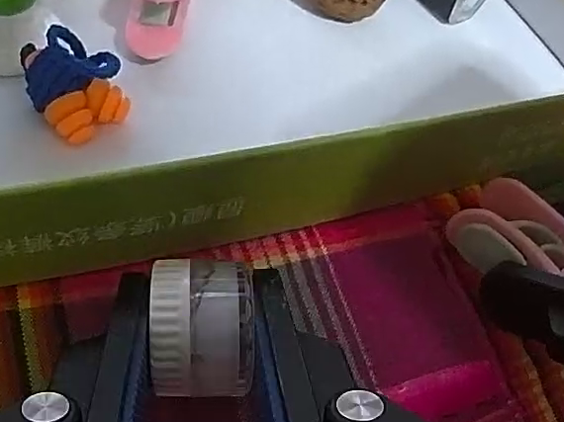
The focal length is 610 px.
Looking at this photo directly, which side of the picture is the pink clip on, left or right?
=> right
Turning the picture 90 degrees clockwise into portrait, which half would hold the pink clip, the bottom or top?
=> bottom
